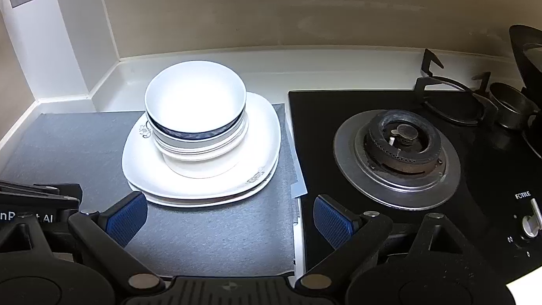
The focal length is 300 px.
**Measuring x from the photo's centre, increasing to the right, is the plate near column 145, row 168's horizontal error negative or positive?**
negative

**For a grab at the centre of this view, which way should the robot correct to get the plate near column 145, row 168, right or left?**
left

